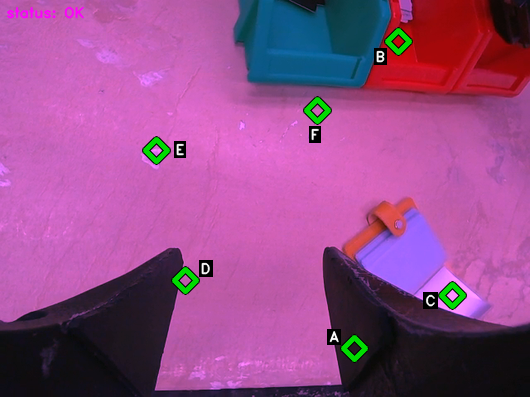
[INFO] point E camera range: 27 cm
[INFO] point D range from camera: 26 cm
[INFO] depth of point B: 38 cm
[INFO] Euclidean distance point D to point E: 11 cm
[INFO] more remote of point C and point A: point C
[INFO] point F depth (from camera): 33 cm
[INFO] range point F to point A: 27 cm
